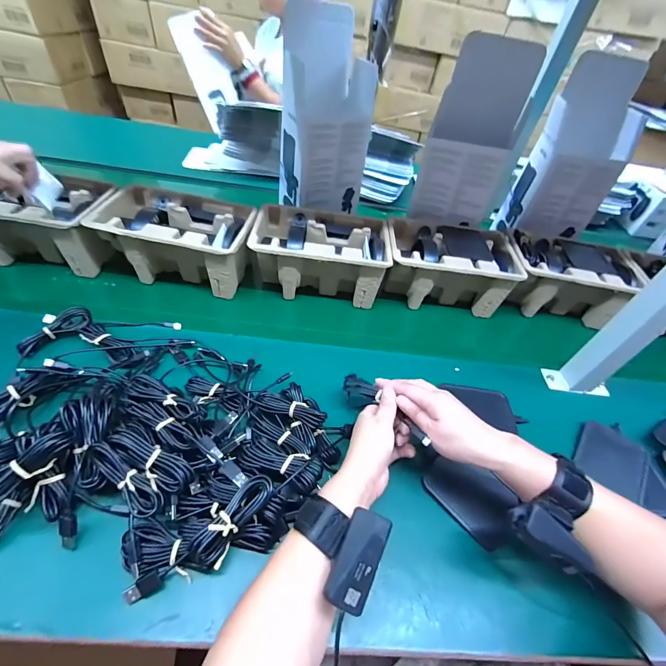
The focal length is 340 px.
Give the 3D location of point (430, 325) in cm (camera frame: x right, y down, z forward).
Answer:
(18.4, -1.4, 64.0)

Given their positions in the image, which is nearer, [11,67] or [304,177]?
[304,177]

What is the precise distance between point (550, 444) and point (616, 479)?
7.8cm

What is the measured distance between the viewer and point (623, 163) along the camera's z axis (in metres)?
0.656

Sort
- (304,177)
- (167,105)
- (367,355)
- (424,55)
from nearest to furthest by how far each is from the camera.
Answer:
(367,355)
(304,177)
(424,55)
(167,105)

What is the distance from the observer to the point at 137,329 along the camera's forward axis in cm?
49.3

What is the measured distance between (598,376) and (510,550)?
1.003 ft

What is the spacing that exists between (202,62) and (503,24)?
52.95 inches

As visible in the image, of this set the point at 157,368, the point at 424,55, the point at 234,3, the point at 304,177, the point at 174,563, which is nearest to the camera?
the point at 174,563

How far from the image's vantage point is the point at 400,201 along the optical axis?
876 millimetres

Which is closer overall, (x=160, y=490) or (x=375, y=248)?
(x=160, y=490)

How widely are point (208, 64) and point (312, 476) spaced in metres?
1.205

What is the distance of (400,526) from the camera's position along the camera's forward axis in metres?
0.367

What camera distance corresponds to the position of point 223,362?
1.537 ft

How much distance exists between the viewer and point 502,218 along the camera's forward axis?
822 mm

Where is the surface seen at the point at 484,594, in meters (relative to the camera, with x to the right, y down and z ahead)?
(0.148, 0.256, 0.334)

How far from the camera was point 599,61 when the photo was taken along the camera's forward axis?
2.003 ft

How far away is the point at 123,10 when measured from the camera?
4.909ft

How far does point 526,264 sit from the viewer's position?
58.2 centimetres

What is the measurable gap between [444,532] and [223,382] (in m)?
0.313

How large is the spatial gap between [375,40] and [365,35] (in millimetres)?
785

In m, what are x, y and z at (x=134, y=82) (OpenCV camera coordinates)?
(-0.989, -1.252, 1.703)

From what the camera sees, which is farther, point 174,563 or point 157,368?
point 157,368
